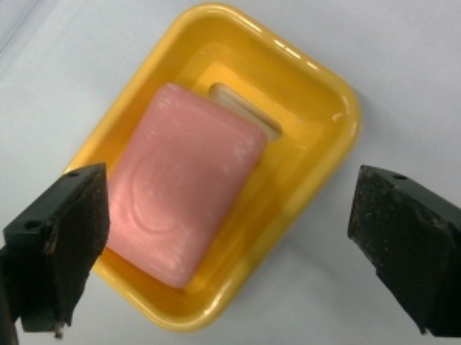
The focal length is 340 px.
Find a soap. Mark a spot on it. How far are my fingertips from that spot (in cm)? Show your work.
Where the fingertips would meet: at (222, 189), depth ≈ 11.2 cm
Soap: at (181, 194), depth ≈ 13.7 cm
Forward = object depth - fingertip depth = 13.7 - 11.2 = 2.5 cm
Right of the fingertips ≈ -1.5 cm
Down from the fingertips ≈ 0.3 cm
Distance = √(forward² + right² + down²) = √(2.5² + (-1.5)² + 0.3²) = 2.9 cm
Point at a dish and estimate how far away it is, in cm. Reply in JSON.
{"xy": [313, 136], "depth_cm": 15.6}
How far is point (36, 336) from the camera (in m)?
0.19
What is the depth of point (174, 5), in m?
0.18
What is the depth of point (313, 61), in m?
0.14
